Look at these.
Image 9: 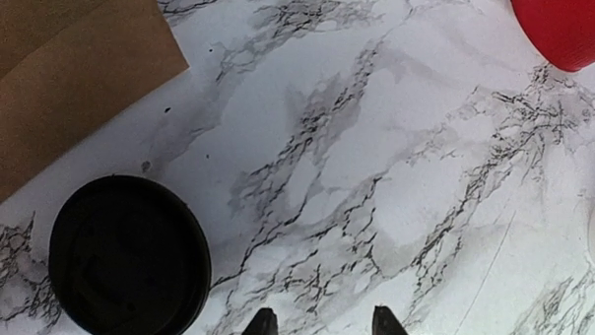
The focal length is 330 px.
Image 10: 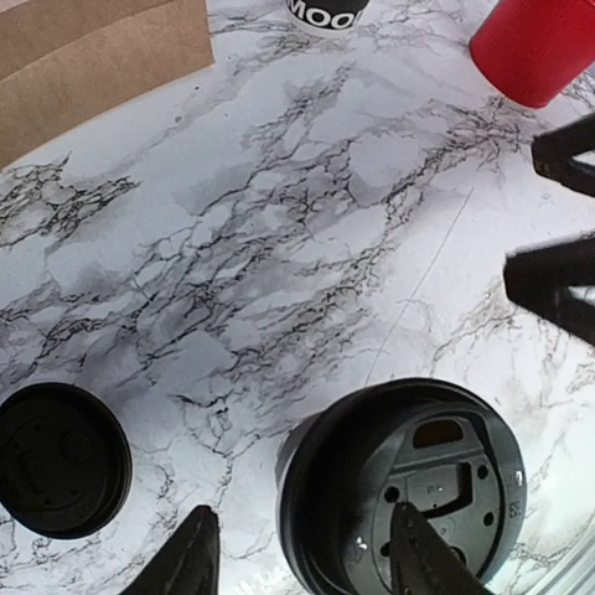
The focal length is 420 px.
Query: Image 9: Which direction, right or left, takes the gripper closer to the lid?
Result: left
